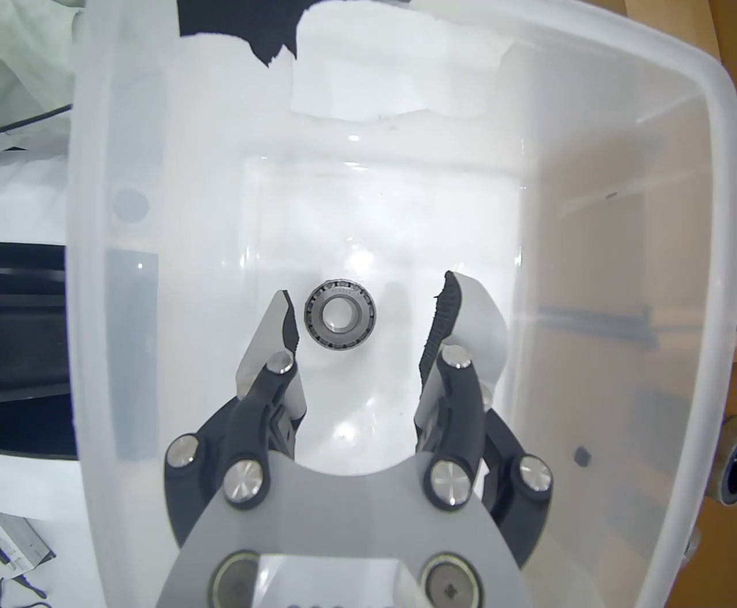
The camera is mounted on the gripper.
viewer distance to the bearing at x=339, y=316: 15.4 cm.
Distance (the point at x=268, y=130, the bearing at x=339, y=316): 11.1 cm.
distance from the point at x=310, y=97 to the point at x=659, y=280: 18.8 cm.
